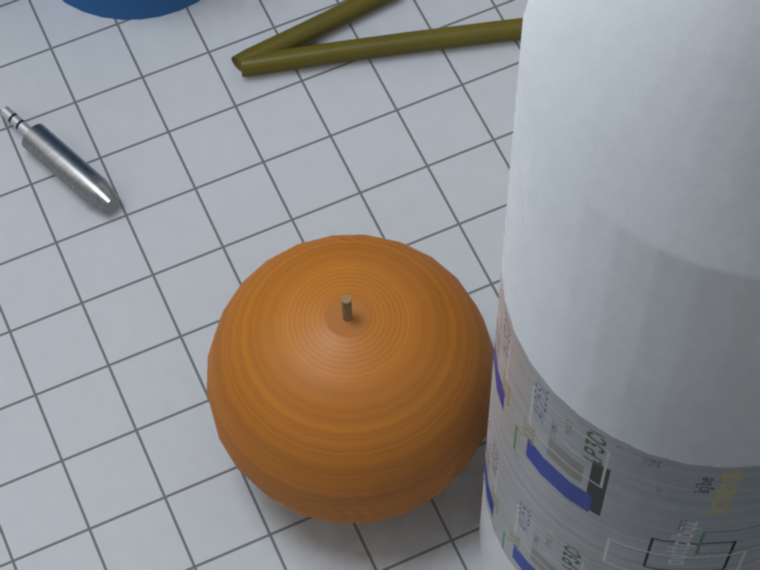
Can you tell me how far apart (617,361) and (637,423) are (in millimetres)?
22

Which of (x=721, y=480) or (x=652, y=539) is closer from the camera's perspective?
(x=721, y=480)

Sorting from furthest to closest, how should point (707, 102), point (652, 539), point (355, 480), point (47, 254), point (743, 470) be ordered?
point (47, 254) → point (355, 480) → point (652, 539) → point (743, 470) → point (707, 102)

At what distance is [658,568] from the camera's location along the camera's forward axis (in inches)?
16.92

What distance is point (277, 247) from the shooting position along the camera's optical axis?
0.578m

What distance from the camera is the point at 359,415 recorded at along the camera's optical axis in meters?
0.480

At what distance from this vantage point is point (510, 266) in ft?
1.240

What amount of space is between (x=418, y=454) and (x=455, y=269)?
99 mm

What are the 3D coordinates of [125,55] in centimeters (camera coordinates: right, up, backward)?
(-8.2, 7.4, -61.2)

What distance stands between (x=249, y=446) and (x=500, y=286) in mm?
116

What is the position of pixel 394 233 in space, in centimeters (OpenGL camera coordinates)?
(0.4, 1.6, -58.0)

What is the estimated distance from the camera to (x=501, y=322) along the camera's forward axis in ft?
1.333

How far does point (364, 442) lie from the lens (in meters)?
0.482

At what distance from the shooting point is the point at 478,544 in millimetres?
532

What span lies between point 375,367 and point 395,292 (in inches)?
0.87

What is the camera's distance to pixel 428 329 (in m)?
0.488

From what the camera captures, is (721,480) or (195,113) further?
(195,113)
